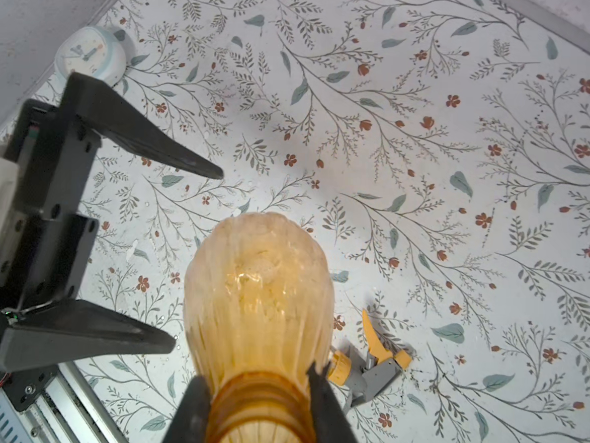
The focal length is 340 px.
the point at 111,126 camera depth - 0.16 m.
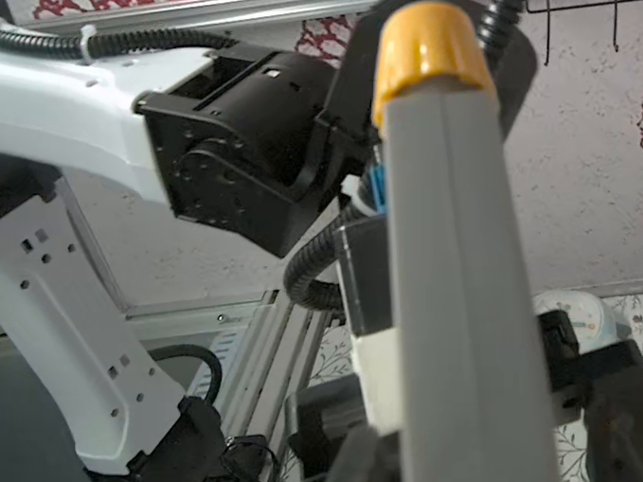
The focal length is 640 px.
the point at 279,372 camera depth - 0.80 m.
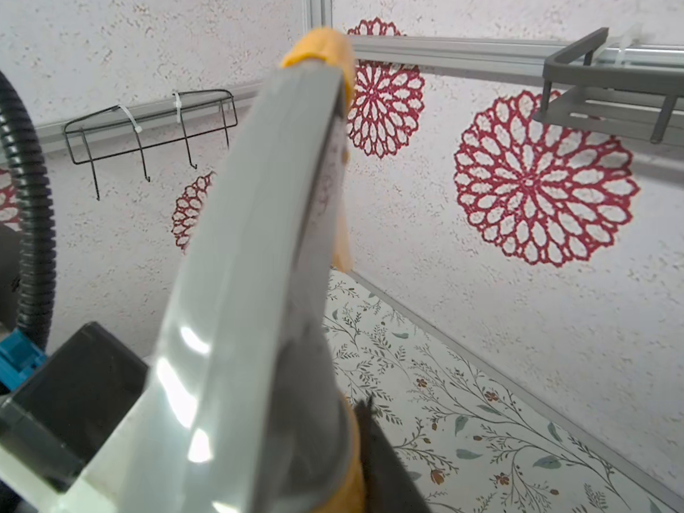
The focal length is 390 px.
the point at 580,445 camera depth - 0.55 m.
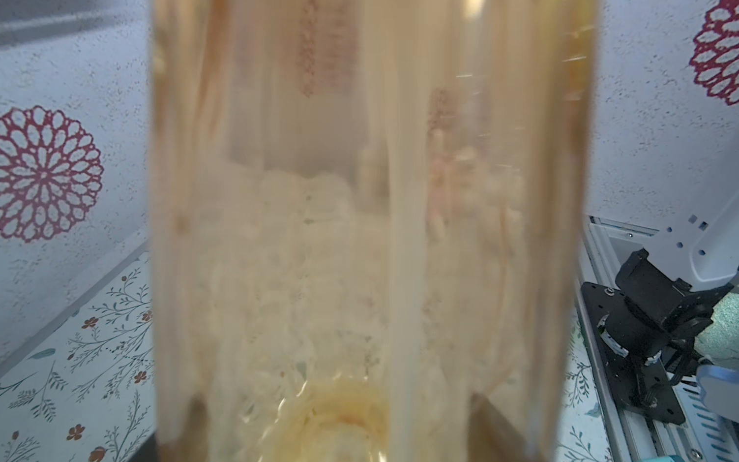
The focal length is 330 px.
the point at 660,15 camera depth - 0.56 m.
